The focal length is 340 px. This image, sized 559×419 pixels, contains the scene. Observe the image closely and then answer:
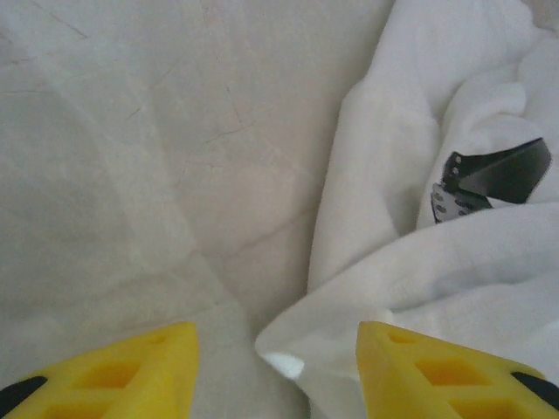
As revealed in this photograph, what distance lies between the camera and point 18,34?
0.268ft

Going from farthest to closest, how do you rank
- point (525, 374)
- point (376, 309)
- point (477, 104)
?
point (477, 104) → point (376, 309) → point (525, 374)

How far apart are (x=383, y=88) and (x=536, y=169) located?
0.239 ft

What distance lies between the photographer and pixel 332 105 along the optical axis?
5.52 inches

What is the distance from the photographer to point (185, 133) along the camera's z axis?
105mm

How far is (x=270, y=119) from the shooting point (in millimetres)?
123

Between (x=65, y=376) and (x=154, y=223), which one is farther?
(x=154, y=223)

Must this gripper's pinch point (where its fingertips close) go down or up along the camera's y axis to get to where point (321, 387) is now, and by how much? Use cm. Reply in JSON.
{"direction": "down", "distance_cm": 2.5}

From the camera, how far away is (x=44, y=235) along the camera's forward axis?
8.4cm

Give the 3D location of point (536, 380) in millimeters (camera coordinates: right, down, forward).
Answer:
(48, 31, 62)

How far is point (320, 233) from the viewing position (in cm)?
12.5

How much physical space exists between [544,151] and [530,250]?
1.73 inches

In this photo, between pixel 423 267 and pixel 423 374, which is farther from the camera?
pixel 423 267

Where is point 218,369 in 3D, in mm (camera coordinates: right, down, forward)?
(-18, 51, 109)

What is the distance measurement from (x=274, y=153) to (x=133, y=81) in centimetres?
5.1

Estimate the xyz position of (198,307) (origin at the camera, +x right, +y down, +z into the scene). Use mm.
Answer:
(-23, 30, 106)

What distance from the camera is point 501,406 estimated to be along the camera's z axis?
5.8 cm

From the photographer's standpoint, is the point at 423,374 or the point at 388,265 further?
the point at 388,265

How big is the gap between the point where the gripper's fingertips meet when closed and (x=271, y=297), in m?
0.03

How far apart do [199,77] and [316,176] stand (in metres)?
0.06

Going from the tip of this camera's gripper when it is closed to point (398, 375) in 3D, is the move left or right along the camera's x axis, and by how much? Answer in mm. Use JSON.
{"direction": "right", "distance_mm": 23}

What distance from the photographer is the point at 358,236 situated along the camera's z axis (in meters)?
0.13

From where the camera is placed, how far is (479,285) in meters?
0.13

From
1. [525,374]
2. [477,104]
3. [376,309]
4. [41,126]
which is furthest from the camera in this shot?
[477,104]

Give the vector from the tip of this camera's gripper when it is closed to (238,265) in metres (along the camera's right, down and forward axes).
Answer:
(-0.013, -0.017, 0.021)

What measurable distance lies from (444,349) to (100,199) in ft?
0.30
